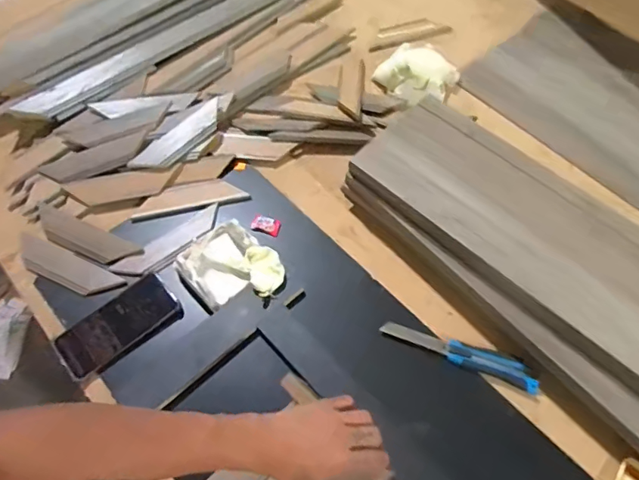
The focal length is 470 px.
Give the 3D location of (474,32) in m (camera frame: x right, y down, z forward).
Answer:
(0.326, -0.435, 0.999)

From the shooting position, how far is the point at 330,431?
1.583 ft

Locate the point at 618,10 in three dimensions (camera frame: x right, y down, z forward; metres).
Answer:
(0.953, -0.732, 1.514)

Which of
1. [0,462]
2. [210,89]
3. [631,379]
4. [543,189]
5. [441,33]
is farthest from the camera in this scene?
[441,33]

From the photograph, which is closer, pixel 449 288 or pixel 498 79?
pixel 449 288

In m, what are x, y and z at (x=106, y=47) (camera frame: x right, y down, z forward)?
(-0.381, -0.343, 0.848)

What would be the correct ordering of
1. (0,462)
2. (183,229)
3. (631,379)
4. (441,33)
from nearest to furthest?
(0,462) < (631,379) < (183,229) < (441,33)

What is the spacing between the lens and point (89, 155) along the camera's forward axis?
77.9 centimetres

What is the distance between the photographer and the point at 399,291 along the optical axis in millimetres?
709

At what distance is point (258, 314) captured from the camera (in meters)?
0.675

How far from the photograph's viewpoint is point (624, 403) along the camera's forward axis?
0.585m

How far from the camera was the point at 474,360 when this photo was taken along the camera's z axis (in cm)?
65.6

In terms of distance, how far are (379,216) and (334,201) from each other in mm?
112

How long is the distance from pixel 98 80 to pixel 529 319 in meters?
0.793

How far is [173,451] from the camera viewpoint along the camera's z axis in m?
0.438

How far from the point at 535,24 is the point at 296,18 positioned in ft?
1.611

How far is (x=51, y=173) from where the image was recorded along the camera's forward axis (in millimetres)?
771

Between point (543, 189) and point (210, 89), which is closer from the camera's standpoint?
point (543, 189)

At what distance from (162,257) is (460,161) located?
467 mm

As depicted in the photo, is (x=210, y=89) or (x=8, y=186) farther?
(x=210, y=89)

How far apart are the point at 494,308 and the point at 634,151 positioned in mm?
429

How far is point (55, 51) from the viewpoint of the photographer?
80.9cm

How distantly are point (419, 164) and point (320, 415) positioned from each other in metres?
0.371
